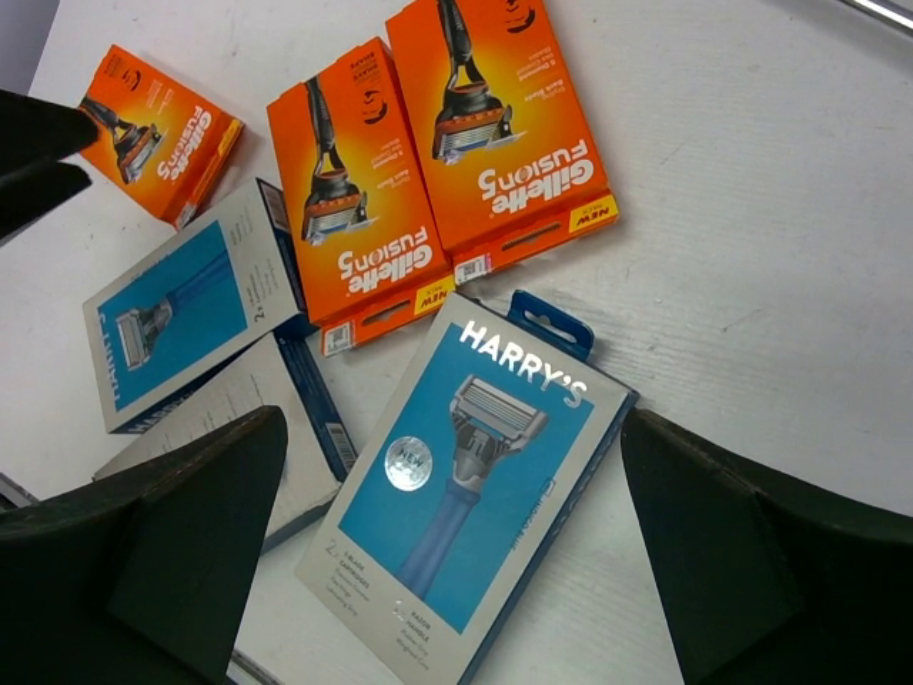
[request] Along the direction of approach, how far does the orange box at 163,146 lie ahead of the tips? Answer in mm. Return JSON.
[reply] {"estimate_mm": 325}
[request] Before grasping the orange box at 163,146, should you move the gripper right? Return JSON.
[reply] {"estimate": false}
